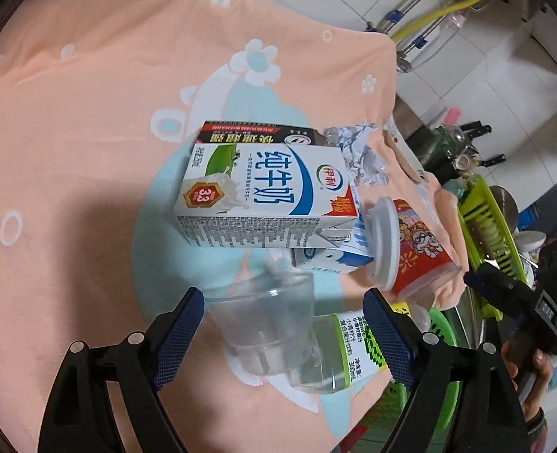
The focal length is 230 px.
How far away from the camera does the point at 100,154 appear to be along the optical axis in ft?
0.460

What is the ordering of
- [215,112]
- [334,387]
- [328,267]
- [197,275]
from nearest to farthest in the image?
[334,387] → [197,275] → [328,267] → [215,112]

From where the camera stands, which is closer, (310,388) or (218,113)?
(310,388)

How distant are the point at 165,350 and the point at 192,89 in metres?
0.288

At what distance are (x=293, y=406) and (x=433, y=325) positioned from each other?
406 millimetres

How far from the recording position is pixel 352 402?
151 millimetres

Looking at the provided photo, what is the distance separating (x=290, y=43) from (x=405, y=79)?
48.8cm

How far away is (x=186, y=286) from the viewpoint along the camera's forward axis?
0.138 m

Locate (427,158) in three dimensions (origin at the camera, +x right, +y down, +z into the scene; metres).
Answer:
(0.492, -0.227, 0.628)

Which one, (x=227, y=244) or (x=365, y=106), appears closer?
(x=227, y=244)

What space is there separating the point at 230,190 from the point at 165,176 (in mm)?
73

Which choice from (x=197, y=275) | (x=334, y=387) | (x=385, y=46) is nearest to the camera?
(x=334, y=387)

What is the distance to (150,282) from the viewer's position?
125mm

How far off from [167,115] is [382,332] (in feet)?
0.832

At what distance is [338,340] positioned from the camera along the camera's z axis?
0.412 feet

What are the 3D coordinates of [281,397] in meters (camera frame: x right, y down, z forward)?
(0.002, 0.119, 0.129)

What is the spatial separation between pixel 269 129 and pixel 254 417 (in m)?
0.228

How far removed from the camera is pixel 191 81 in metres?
0.249

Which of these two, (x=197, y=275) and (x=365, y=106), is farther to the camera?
(x=365, y=106)

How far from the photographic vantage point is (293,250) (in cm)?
20.1

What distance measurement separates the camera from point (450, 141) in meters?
0.548

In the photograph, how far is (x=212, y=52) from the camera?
0.878 feet

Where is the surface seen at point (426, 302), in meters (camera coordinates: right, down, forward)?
(0.224, 0.114, 0.284)
